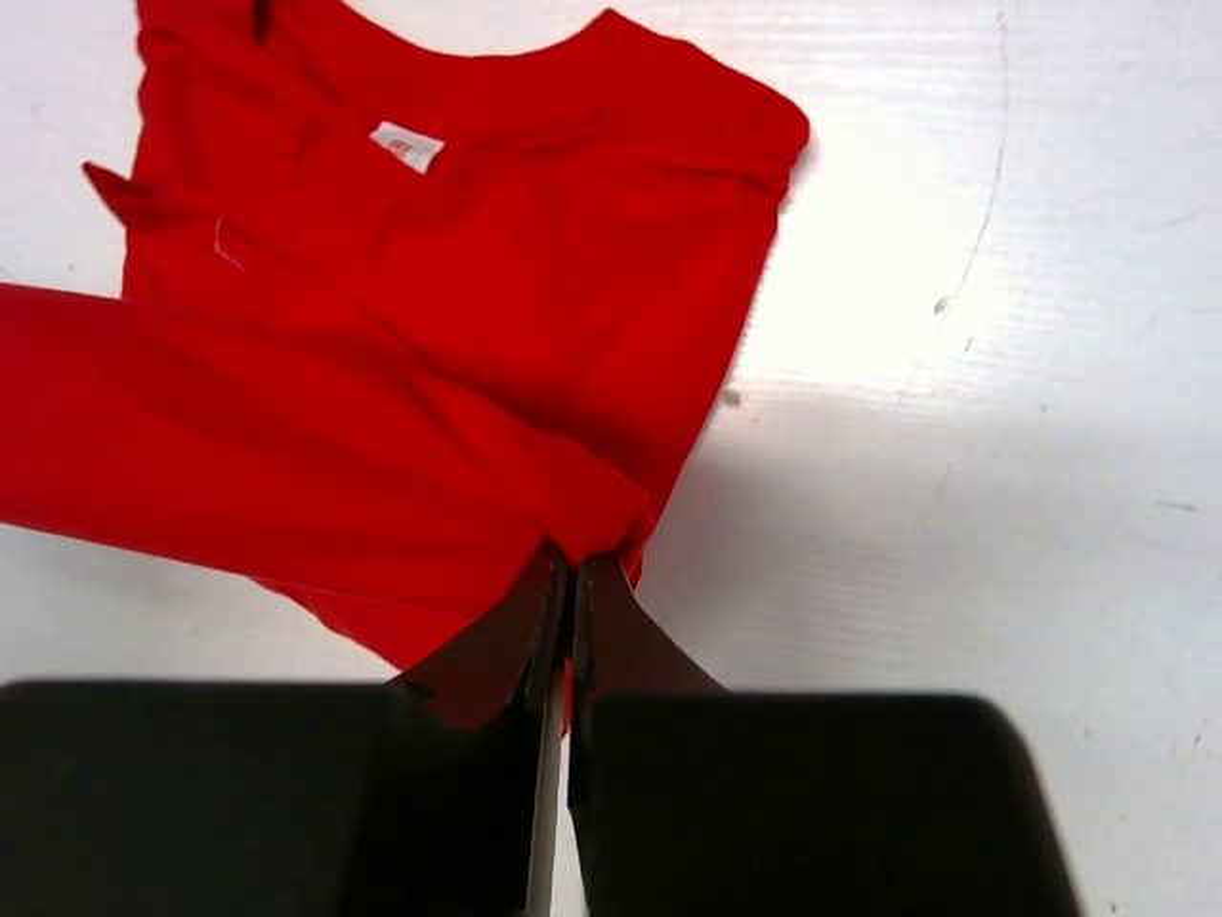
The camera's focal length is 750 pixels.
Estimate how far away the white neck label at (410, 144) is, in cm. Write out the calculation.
Real size ≈ 2.4 cm
Edge pixels: (380, 125), (433, 159)
Size in pixels = sqrt((433 - 380)^2 + (159 - 125)^2) = 63 px
Depth = focal length * real size / size in pixels = 750 * 2.4 / 63 = 28.6 cm
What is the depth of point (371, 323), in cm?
28.5
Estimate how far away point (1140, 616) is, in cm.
23.9
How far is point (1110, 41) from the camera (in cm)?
22.0
